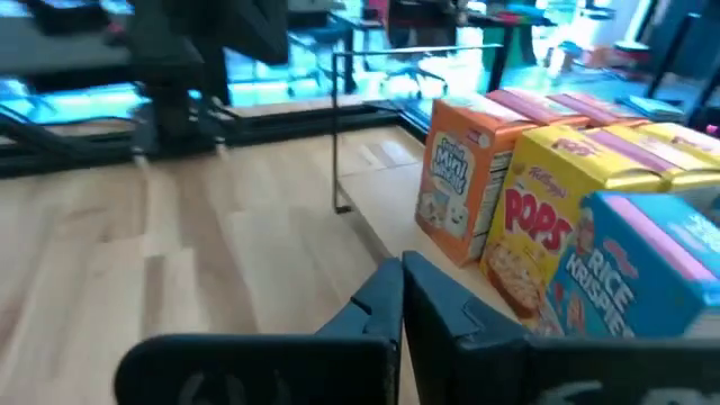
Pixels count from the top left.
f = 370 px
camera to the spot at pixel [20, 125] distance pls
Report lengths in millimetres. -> 445 mm.
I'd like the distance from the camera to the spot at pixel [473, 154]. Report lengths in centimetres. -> 26.3 cm.
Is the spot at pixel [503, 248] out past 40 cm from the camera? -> No.
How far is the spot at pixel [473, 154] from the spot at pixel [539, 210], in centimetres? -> 6.1 cm.
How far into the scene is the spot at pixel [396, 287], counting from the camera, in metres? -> 0.079 m.
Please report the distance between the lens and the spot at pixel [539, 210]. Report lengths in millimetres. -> 229 mm.
